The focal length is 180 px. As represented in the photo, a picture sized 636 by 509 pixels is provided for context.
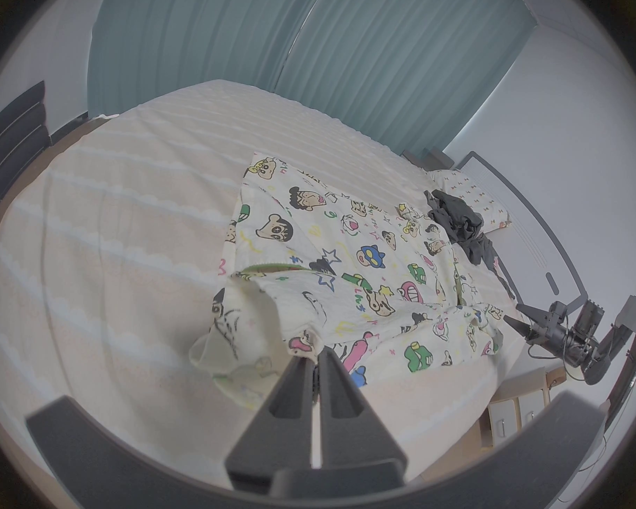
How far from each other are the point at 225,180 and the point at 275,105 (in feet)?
2.212

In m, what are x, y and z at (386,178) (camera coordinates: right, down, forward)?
(0.250, -0.277, 0.608)

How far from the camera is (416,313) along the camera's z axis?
18.6cm

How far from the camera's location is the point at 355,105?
112.8 centimetres

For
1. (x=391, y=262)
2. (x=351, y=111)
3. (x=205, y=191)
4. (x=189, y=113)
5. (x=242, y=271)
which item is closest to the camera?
(x=242, y=271)

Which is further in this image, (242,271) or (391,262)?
(391,262)

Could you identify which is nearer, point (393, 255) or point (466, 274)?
point (393, 255)

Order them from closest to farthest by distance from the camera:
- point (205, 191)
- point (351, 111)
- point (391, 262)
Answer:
1. point (205, 191)
2. point (391, 262)
3. point (351, 111)

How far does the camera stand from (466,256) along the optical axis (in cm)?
55.4

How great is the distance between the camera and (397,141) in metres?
1.421

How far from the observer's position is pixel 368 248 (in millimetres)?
287

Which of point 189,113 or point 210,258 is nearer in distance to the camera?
point 210,258

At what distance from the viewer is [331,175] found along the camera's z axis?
1.312ft

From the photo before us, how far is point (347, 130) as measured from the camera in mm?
878

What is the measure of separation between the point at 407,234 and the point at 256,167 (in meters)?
0.348

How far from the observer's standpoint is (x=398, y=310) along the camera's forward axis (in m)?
0.193

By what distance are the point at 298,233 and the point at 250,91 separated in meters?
0.981

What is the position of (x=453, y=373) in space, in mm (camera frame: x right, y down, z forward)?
(213, 185, 210)

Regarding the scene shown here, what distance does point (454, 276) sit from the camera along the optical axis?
1.146 feet

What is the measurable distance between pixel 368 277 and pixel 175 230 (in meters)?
0.247

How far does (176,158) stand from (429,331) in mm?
451

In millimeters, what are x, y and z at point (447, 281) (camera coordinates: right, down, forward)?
(281, 59, 339)

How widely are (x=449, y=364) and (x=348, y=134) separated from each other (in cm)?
99.0
